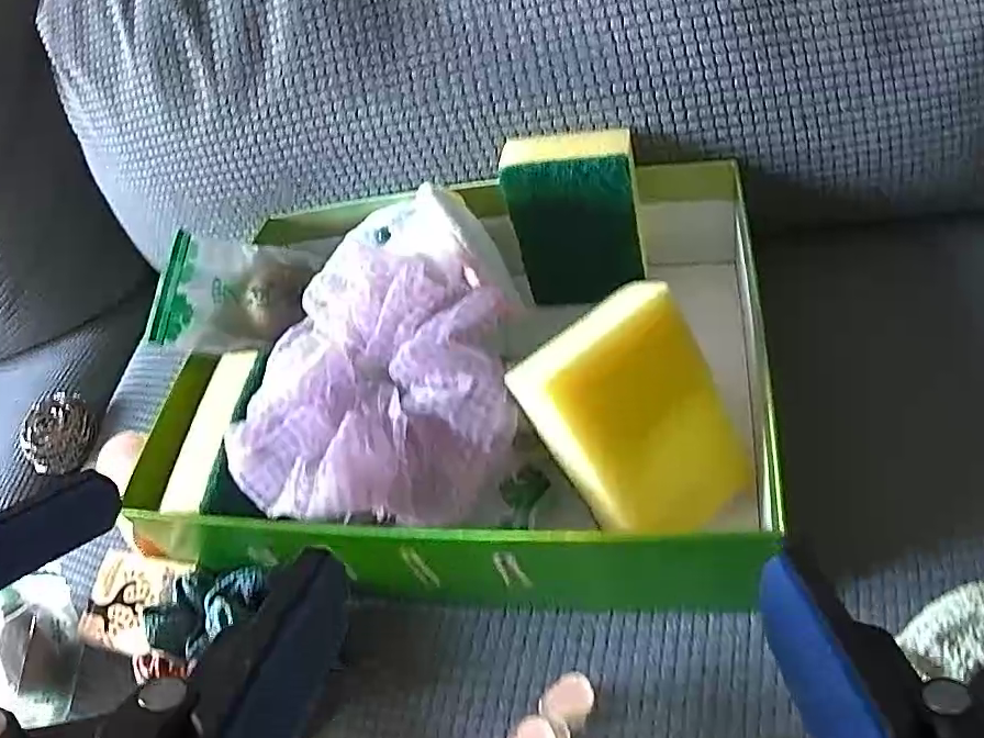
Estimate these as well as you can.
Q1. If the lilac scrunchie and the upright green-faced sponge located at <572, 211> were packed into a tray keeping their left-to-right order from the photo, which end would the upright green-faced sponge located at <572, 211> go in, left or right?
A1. Right

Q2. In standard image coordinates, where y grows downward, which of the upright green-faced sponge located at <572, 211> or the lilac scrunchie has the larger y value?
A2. The lilac scrunchie

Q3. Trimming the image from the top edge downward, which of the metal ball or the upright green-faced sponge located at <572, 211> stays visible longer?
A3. The metal ball

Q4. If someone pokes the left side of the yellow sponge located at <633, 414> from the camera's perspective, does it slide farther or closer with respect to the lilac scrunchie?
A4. Farther

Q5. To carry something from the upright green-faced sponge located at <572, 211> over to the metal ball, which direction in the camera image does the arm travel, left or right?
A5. Left

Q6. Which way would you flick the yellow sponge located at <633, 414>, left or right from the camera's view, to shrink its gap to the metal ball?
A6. Left

